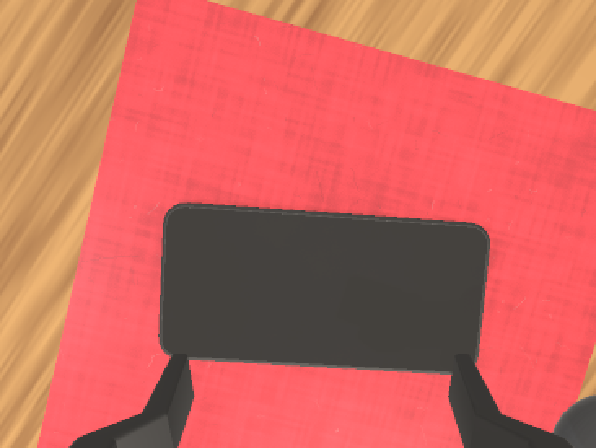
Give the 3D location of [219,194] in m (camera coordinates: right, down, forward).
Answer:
(-0.036, -0.013, 0.227)

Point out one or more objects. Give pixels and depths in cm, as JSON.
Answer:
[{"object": "phone", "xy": [321, 289], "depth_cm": 22.0}]

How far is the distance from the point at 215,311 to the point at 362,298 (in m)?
0.066

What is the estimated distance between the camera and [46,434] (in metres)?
0.232

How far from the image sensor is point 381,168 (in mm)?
226

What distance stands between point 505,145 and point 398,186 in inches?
2.08

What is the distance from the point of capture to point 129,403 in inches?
9.12

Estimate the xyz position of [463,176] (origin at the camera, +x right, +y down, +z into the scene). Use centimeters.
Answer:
(7.6, -2.2, 22.6)

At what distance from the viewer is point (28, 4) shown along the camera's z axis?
223mm

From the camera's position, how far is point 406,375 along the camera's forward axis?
0.231 meters

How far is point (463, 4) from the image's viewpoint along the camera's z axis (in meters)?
0.222

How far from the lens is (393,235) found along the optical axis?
0.219m

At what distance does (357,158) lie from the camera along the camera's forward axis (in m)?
0.225

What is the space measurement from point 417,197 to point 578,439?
122 mm
